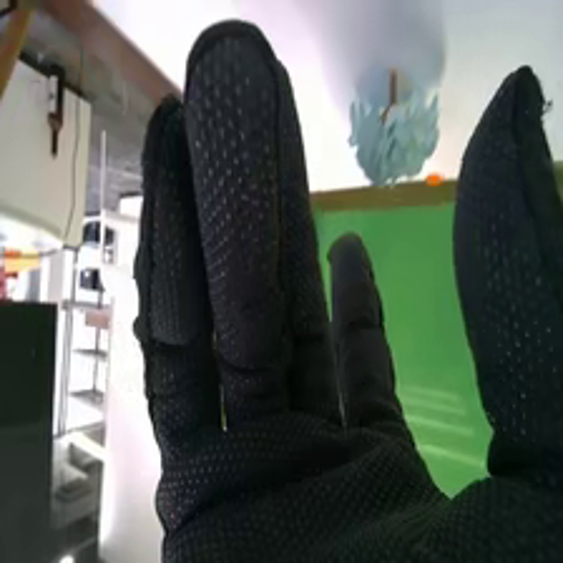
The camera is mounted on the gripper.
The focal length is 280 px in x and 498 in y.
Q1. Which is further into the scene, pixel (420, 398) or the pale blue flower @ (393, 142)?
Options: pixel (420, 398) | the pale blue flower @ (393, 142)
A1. pixel (420, 398)

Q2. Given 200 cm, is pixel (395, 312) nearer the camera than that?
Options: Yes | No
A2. Yes

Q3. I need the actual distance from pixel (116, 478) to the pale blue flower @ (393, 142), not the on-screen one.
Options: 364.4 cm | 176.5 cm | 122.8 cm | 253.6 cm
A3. 364.4 cm

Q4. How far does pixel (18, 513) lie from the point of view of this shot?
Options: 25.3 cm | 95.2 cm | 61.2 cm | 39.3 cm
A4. 61.2 cm

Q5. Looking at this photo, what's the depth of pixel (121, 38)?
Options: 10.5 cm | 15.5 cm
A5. 15.5 cm

